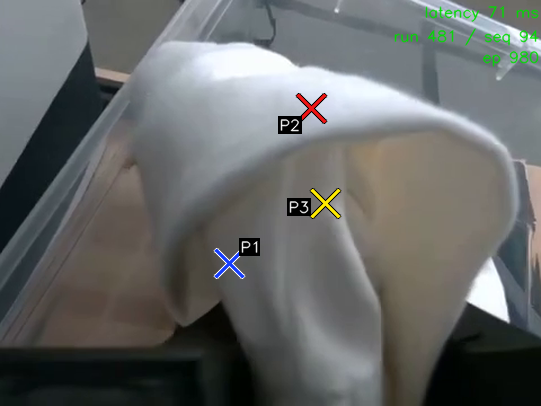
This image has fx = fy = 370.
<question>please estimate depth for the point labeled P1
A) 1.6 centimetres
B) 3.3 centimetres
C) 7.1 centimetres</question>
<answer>C</answer>
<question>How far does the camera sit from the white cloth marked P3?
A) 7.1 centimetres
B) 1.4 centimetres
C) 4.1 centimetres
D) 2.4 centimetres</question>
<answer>A</answer>
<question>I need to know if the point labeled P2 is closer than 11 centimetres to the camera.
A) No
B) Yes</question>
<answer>B</answer>
